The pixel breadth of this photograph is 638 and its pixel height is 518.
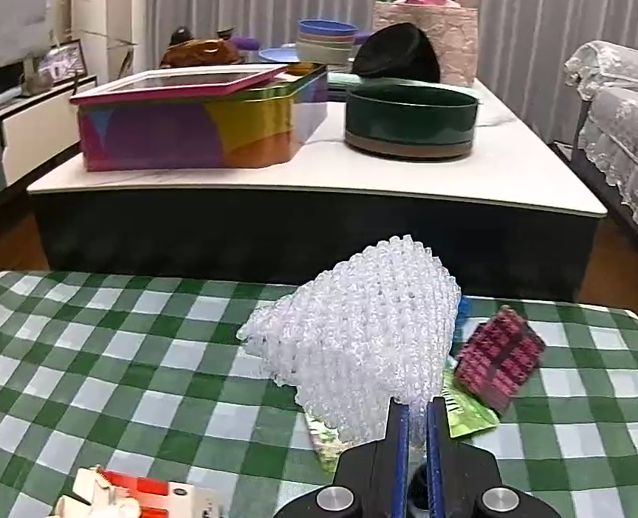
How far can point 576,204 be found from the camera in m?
0.353

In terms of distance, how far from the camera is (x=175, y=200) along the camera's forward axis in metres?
0.406

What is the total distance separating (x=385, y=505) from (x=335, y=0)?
2.214m

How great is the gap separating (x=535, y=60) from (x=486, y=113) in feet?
5.160

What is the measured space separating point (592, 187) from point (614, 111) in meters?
0.365

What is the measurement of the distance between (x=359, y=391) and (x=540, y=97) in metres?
2.266

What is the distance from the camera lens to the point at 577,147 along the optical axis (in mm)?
1575

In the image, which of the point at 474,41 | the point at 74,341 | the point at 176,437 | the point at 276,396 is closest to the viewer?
the point at 176,437

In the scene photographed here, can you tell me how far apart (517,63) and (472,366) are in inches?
81.19

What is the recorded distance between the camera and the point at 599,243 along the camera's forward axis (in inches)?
45.84

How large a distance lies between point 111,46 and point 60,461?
74.41 inches

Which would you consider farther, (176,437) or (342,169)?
(342,169)

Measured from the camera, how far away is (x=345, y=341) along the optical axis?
12.1cm

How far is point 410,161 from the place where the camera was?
431 mm

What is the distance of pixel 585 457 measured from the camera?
0.784 feet

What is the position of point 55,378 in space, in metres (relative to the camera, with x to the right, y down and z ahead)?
(-0.227, 0.091, 0.328)

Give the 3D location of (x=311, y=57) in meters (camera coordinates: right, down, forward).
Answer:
(-0.029, -0.393, 0.833)

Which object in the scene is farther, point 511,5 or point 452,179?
point 511,5

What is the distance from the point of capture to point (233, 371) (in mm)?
333

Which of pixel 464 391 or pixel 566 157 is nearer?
pixel 464 391

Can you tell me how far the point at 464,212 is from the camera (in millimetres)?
365

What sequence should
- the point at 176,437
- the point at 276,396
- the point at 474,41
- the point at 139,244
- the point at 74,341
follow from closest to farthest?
the point at 176,437
the point at 276,396
the point at 74,341
the point at 139,244
the point at 474,41

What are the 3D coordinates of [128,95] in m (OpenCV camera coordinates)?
(-0.186, -0.153, 0.385)
